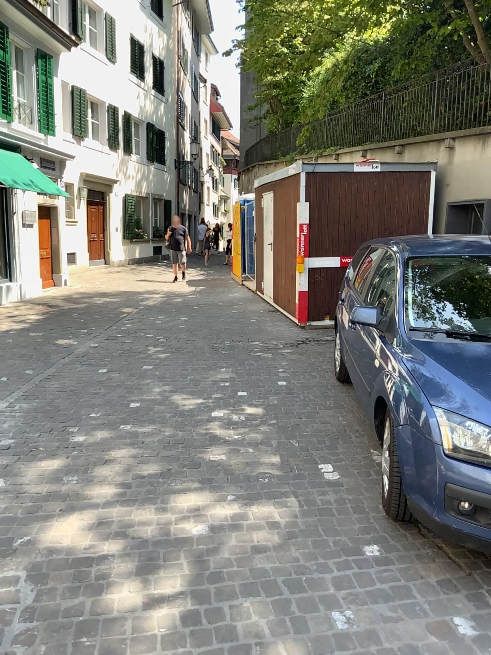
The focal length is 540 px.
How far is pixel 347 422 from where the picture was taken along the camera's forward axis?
14.3 feet

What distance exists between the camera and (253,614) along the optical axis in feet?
7.22

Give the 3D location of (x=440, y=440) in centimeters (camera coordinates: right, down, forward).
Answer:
(84, 50, 237)

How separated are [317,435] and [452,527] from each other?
1.78 m

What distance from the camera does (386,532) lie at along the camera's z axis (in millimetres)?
2771

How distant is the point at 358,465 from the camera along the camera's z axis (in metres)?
3.56

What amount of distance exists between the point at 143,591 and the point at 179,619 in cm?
24

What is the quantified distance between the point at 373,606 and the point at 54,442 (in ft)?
8.59

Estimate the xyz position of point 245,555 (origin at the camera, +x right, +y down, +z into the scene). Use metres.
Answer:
(0.00, 1.09, 2.58)

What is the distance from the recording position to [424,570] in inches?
97.2

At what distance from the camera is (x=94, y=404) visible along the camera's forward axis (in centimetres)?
486

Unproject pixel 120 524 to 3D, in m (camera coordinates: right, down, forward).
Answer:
(-0.66, 1.04, 2.85)

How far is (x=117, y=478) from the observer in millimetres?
3391

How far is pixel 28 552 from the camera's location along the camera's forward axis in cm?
262

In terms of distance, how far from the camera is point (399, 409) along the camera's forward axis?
255cm

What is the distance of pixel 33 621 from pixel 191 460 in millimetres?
1592

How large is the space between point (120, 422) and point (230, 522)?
182cm
